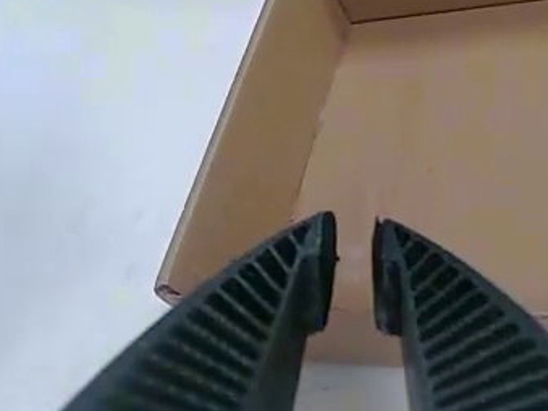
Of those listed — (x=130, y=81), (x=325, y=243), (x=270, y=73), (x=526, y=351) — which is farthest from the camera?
(x=130, y=81)

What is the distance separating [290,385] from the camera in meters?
0.117

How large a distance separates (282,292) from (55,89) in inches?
13.51

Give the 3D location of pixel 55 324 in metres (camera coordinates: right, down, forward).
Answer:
(-0.088, 0.047, 0.322)

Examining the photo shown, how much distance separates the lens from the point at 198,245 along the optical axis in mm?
243

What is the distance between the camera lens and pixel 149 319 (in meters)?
0.298

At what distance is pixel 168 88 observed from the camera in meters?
0.380

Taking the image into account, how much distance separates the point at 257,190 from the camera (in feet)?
0.893

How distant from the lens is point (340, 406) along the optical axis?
0.239 meters

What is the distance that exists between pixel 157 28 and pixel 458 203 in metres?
0.231

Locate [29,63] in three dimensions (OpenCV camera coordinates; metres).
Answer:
(-0.144, -0.085, 0.457)

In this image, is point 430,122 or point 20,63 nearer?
point 430,122

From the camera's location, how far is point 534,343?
96mm

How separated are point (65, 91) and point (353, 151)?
0.199 meters

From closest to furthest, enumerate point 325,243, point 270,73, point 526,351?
1. point 526,351
2. point 325,243
3. point 270,73

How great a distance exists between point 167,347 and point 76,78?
1.141ft

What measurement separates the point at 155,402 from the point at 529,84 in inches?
8.61

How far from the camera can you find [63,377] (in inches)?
11.92

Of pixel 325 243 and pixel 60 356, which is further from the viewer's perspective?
pixel 60 356

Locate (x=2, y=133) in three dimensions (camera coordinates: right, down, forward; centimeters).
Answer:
(-14.7, -4.1, 42.6)

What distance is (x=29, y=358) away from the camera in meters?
0.317

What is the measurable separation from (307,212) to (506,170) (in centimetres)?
7.9

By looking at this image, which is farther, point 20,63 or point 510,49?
point 20,63
